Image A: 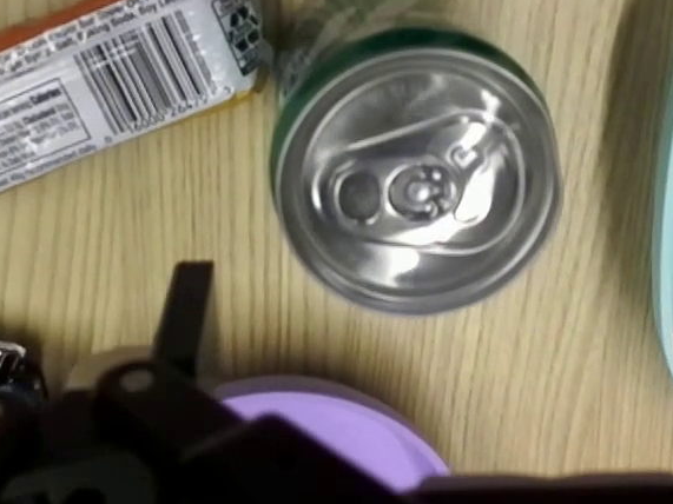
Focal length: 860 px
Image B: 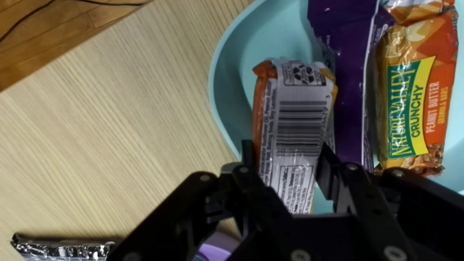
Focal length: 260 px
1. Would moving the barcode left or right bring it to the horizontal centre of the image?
left
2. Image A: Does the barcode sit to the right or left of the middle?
left
